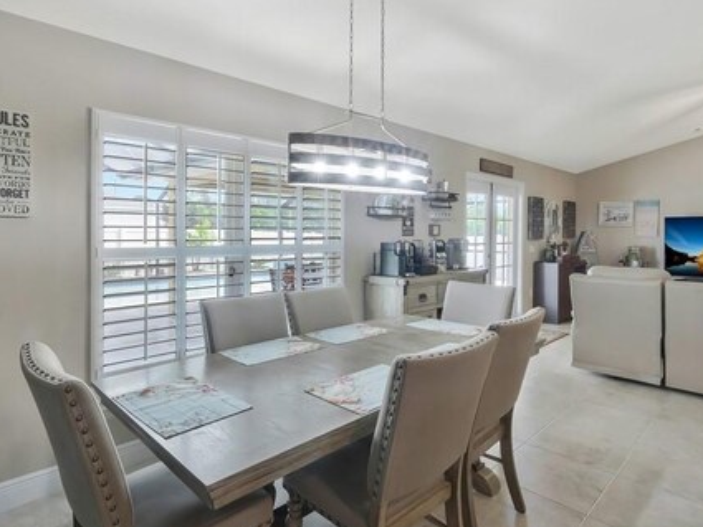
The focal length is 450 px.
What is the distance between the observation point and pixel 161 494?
1478 mm

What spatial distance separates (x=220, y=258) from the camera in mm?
2905

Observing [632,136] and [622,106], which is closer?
[622,106]

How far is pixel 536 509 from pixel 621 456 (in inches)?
33.0

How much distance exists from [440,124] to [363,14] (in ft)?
7.10

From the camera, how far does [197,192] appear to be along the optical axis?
2.76 meters

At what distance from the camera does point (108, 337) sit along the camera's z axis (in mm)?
2469

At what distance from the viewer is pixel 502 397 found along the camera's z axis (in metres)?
1.91

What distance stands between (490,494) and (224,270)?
6.58 ft

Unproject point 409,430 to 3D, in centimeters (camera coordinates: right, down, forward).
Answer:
(17, 49, 135)

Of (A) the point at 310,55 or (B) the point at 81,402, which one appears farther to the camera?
(A) the point at 310,55

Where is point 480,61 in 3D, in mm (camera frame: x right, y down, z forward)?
(924, -1447, 3122)

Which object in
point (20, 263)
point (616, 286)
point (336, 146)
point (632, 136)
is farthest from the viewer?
point (632, 136)

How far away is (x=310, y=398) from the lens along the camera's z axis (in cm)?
161

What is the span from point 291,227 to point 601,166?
245 inches

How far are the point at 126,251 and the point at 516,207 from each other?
5.16 metres

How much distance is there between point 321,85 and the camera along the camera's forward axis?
316cm

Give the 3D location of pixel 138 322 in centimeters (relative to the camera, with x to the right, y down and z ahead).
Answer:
(-122, 33, 257)

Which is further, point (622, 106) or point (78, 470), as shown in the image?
point (622, 106)

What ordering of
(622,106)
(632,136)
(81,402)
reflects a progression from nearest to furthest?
1. (81,402)
2. (622,106)
3. (632,136)

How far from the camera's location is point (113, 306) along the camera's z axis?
8.13 feet

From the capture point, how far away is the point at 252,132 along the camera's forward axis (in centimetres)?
301

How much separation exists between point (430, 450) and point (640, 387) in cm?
318
